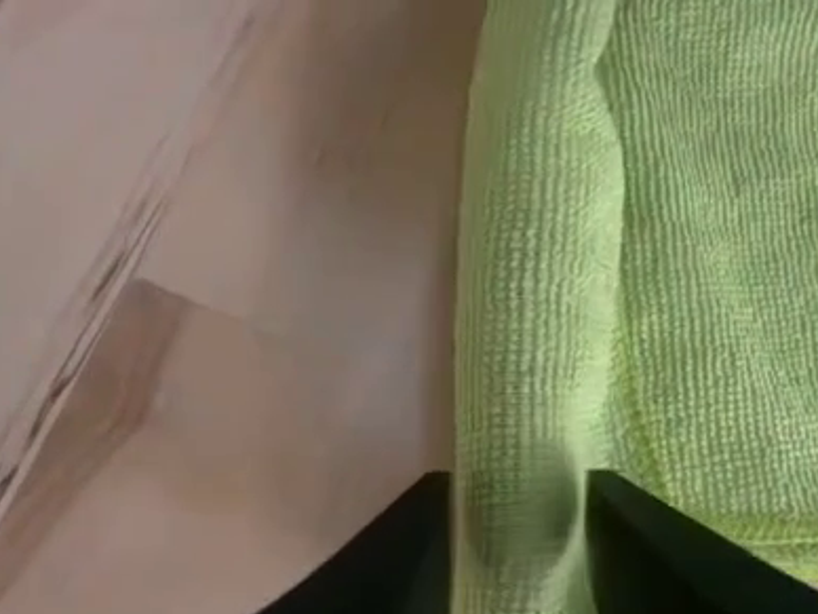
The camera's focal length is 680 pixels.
What is the full left/right, up/down, forward/back move of the jaws toward the green towel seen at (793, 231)? right: 64 millimetres, up: 35 millimetres, forward: 54 millimetres
